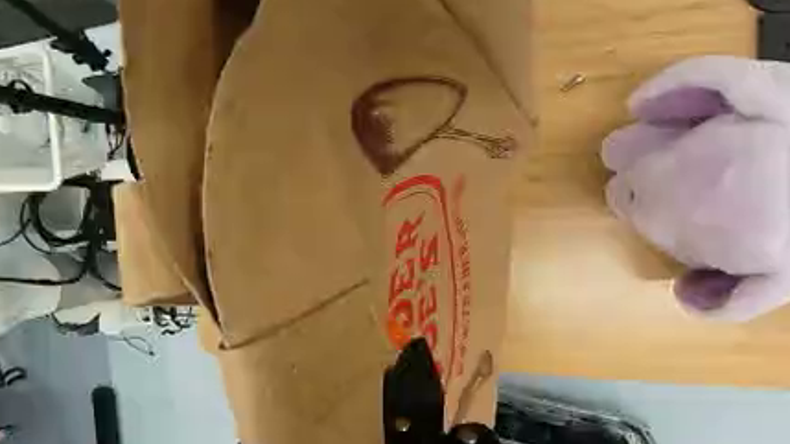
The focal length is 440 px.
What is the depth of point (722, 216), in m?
0.291
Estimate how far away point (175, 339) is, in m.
1.538
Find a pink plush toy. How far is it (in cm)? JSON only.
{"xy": [783, 203], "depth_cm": 27.0}
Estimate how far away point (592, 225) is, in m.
0.476
